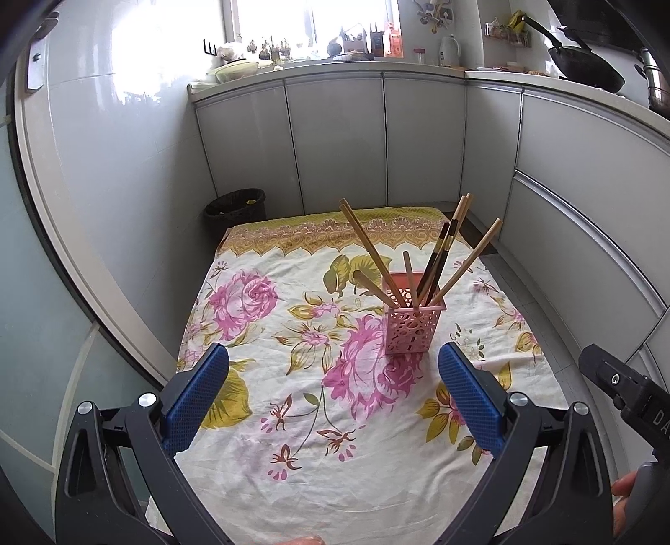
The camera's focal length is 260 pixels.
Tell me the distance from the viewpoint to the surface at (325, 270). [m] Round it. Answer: around 0.53m
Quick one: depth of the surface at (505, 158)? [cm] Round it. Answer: around 76cm
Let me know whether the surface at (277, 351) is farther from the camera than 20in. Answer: no
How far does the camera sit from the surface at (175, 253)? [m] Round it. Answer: around 0.72m
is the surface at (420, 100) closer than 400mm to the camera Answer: no
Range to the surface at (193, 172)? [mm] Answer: around 862mm
